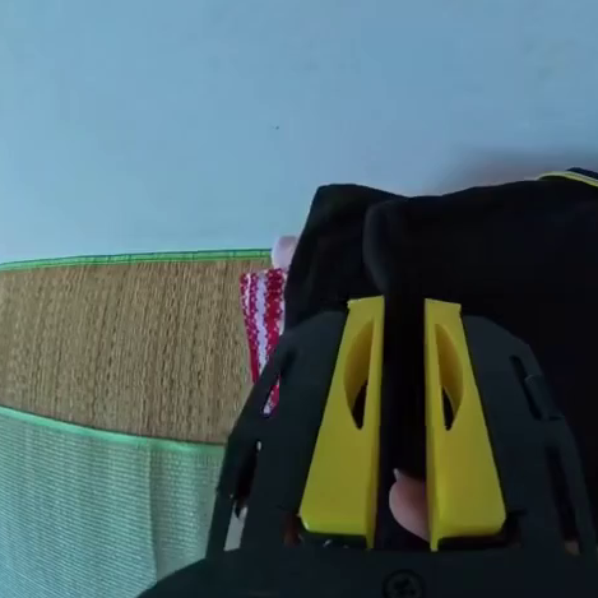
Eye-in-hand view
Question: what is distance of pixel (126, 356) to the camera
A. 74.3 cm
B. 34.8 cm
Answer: A

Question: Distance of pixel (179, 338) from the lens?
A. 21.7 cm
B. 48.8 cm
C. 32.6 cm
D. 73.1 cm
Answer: D

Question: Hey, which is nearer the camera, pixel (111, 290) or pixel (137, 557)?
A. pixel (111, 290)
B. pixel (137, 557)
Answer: B

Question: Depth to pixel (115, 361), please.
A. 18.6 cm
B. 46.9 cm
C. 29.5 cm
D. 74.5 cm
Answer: D

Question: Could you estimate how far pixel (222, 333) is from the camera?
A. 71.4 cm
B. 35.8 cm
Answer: A

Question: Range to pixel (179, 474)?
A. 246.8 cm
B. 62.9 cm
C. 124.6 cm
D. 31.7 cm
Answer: B

